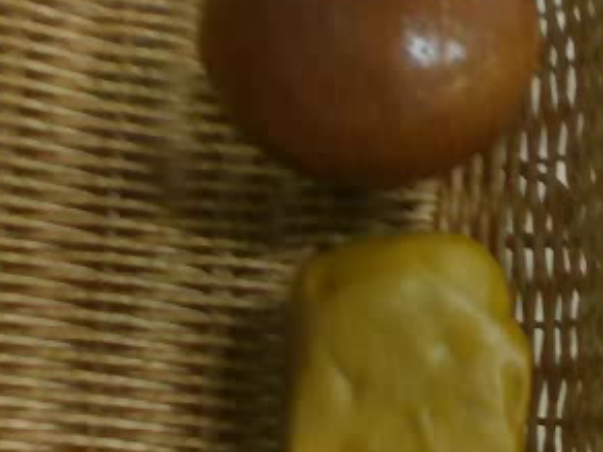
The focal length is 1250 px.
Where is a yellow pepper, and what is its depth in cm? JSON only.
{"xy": [407, 436], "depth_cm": 26.2}
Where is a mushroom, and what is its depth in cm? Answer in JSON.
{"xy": [372, 31], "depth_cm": 26.8}
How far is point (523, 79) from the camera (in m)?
0.282
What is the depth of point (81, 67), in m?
0.329
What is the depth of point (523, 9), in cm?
27.7
